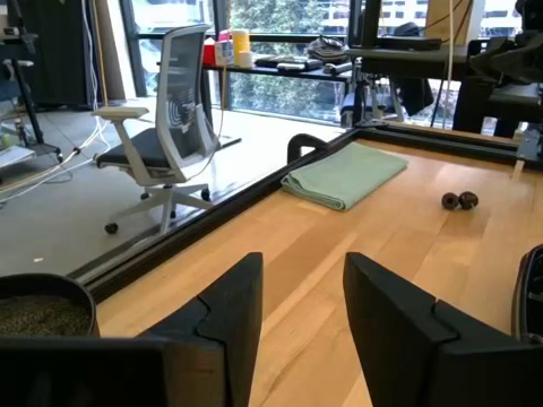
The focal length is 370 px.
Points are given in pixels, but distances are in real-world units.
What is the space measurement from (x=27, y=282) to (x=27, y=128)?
12.913 ft

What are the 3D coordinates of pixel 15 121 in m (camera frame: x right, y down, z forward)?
(-2.377, -0.760, 3.378)

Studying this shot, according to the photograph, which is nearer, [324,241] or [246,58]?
[324,241]

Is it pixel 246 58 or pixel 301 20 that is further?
pixel 301 20

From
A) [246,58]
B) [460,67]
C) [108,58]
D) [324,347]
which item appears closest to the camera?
[324,347]

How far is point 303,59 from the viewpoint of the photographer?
93.82 inches

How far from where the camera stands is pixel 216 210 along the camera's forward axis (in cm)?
49.8

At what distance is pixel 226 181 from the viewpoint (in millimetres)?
2727

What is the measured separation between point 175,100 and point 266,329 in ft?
5.331

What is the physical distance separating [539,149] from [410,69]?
0.491 m

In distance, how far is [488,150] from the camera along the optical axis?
690 mm

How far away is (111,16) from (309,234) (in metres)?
4.487

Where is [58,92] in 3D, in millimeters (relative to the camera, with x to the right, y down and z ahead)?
(-2175, -1136, 3723)

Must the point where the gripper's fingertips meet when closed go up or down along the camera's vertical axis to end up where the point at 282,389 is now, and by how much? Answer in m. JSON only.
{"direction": "down", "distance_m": 0.121}

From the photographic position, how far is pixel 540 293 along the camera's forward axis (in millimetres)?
338

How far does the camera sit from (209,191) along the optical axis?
100.74 inches

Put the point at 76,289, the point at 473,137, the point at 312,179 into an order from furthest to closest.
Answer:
1. the point at 473,137
2. the point at 312,179
3. the point at 76,289

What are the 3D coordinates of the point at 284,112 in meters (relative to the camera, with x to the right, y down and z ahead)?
(0.137, -0.950, 3.837)

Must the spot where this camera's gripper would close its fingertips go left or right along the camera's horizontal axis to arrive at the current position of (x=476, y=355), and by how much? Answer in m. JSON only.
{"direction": "right", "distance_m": 0.017}

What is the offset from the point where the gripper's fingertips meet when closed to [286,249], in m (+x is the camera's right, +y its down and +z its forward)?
(0.008, 0.035, 0.330)

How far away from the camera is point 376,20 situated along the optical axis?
1140mm

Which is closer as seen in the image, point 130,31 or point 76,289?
point 76,289

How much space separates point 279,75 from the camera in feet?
7.375

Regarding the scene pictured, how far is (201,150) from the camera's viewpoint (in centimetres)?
197.3

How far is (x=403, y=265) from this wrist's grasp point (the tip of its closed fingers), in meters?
0.335

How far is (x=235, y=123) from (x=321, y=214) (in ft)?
12.162

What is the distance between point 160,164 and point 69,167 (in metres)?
1.709
